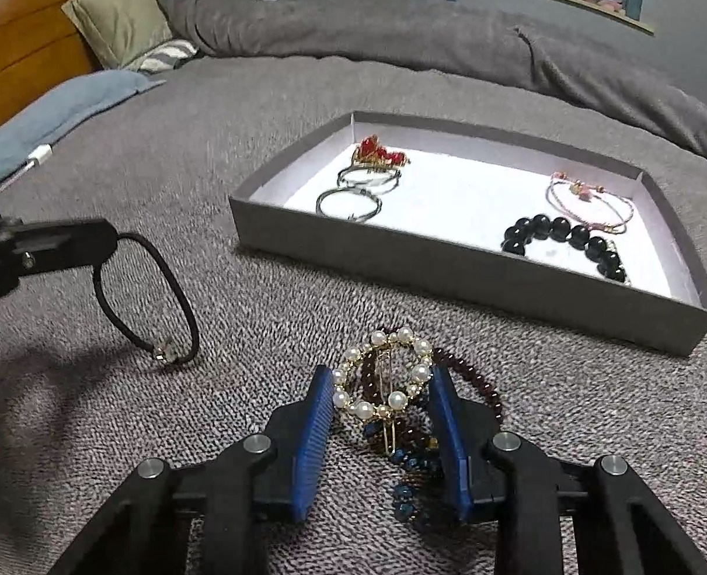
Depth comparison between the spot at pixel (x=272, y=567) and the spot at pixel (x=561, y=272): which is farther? spot at pixel (x=561, y=272)
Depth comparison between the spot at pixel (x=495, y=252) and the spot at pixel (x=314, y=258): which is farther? spot at pixel (x=314, y=258)
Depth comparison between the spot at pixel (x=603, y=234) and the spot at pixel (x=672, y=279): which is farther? spot at pixel (x=603, y=234)
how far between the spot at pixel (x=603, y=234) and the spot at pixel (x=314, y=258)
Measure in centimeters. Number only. 20.9
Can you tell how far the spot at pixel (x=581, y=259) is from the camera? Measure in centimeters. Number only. 20.0
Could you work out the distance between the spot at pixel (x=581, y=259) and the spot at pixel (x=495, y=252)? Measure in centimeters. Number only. 9.7
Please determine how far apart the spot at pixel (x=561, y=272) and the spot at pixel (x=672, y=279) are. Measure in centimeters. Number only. 12.7
